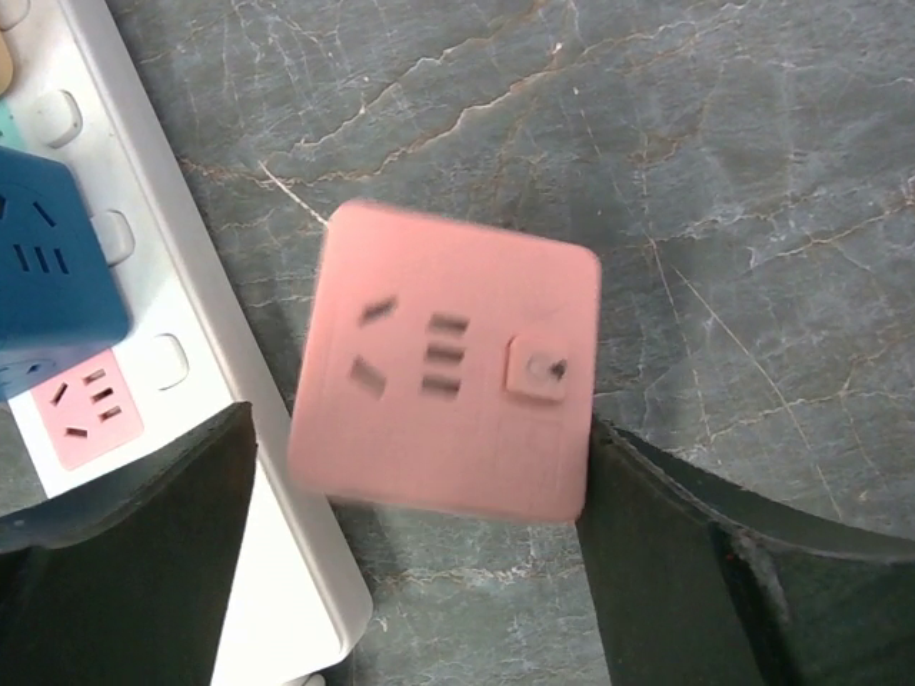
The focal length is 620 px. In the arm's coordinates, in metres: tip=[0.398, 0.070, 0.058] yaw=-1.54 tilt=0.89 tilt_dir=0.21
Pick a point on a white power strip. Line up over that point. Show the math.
White power strip: at (189, 356)
Going straight down, the gripper lands at: (409, 414)
Gap right in the image ≈ -0.072 m
Gap up in the image ≈ 0.013 m
Image right, in the arm's axes = (cos(yaw), sin(yaw)) = (cos(-1.54), sin(-1.54)) = (0.031, -1.000)
Image up, in the arm's axes = (-sin(yaw), cos(yaw)) = (1.000, 0.031)
Move = gap right × image right + gap up × image up = -0.072 × (0.031, -1.000) + 0.013 × (1.000, 0.031) = (0.011, 0.072) m
Target = tip + move = (0.398, 0.070) + (0.011, 0.072) = (0.409, 0.142) m
Length of the move = √(0.011² + 0.072²) = 0.073 m
Lined up before moving (within 0.02 m)? 0.073 ≥ 0.02, so no
